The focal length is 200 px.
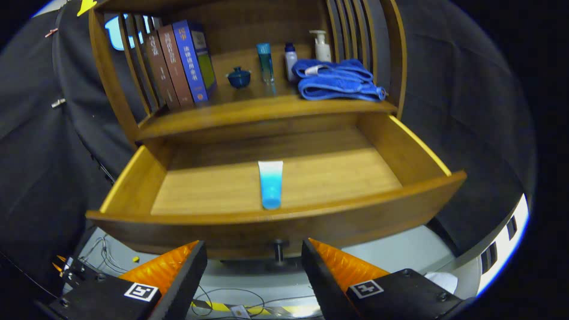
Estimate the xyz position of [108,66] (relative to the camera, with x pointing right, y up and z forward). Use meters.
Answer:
(-0.306, 0.207, 0.206)

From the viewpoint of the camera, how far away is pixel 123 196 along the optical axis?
23.1 cm

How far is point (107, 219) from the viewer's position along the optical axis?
153mm

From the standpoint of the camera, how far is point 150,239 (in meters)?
0.183

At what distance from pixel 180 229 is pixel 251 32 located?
2.042 ft

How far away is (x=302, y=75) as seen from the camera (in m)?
0.368

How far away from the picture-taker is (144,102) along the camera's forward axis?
1.142 ft

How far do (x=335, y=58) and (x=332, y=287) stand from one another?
0.651m

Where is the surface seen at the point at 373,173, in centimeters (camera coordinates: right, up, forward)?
(17.8, -2.8, 36.5)

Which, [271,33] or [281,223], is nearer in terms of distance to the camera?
[281,223]

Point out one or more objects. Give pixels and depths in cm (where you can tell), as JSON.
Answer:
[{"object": "pump bottle", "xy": [322, 45], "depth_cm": 46.8}, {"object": "countertop", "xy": [249, 109], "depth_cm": 36.5}, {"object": "small blue lidded pot", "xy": [239, 77], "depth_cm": 47.3}, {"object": "wooden drawer", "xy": [424, 152]}, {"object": "blue tube", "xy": [264, 62], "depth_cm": 48.0}, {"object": "folded blue towel", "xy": [340, 80], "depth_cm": 34.6}]

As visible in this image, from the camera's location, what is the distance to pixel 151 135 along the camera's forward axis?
31.2cm

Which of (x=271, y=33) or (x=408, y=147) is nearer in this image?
(x=408, y=147)

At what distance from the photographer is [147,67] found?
34.3 centimetres

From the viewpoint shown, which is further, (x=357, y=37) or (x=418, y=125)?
(x=418, y=125)

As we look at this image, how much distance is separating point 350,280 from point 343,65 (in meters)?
0.436

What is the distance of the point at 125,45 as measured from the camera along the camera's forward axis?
24.4cm

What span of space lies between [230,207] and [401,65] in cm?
42.9
